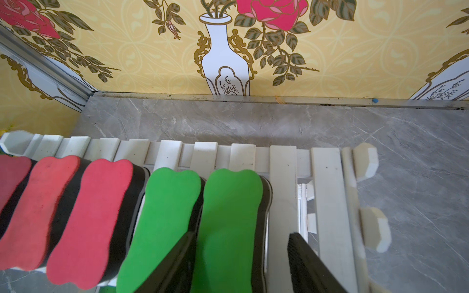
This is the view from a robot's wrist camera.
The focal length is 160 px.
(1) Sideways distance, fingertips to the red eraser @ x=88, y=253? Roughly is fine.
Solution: left by 9 cm
